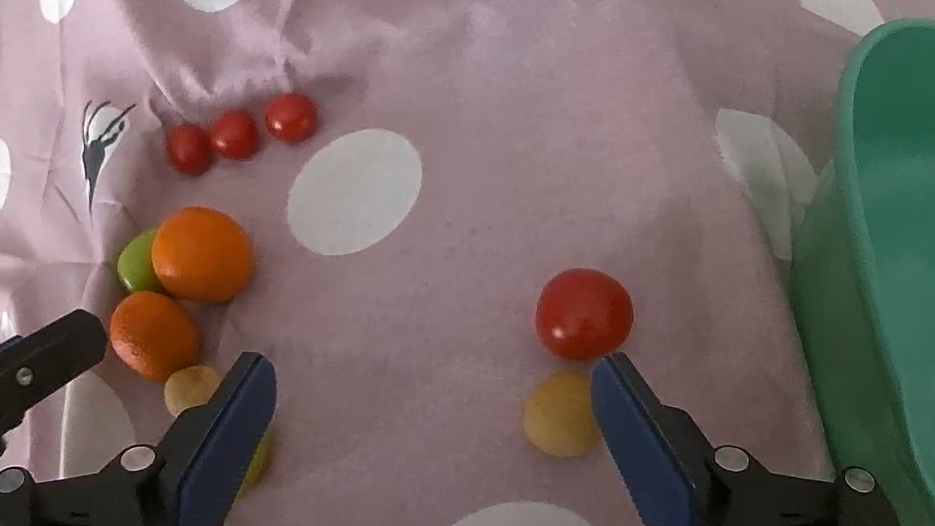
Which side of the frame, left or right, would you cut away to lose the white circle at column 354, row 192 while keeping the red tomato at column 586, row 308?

left

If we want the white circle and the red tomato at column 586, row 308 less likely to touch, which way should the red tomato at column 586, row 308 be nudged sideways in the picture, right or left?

right

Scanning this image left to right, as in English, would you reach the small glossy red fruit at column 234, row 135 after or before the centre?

before

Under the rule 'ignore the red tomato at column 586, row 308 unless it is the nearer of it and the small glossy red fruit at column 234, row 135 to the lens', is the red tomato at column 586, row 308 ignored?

no

